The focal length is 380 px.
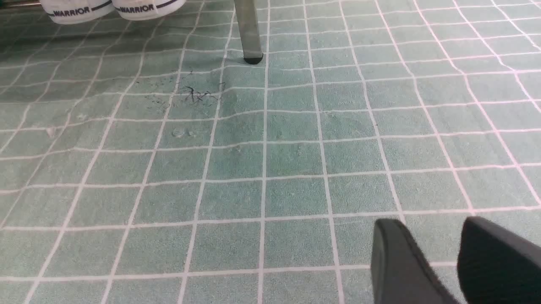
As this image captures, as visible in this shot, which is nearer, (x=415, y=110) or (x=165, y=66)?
(x=415, y=110)

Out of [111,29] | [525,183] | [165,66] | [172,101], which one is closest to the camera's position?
[525,183]

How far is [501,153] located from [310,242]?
0.170m

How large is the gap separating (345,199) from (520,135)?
6.29 inches

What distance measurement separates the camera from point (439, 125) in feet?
1.082

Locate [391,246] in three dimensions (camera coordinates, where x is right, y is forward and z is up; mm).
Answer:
(28, 95, -22)

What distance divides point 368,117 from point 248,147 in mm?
111

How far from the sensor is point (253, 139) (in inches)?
13.19

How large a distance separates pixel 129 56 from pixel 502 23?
17.49 inches

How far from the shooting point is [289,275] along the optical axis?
0.784ft

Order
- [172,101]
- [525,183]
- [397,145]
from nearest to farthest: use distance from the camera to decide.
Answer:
[525,183] < [397,145] < [172,101]

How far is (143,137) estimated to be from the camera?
1.150ft

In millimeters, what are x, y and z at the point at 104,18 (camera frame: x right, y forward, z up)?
(-250, 553, 202)

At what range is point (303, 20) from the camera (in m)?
0.495

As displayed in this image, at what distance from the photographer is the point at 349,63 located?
1.356ft

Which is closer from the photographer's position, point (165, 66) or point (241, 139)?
point (241, 139)

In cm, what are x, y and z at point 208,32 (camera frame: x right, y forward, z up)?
(-9.0, 49.4, 16.3)

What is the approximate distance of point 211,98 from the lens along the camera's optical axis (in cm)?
38.5

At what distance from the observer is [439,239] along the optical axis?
24.9 centimetres

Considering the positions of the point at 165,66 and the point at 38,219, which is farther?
the point at 165,66

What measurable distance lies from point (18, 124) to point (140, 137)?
138 mm

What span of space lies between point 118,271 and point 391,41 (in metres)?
0.366

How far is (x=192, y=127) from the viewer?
0.354 m
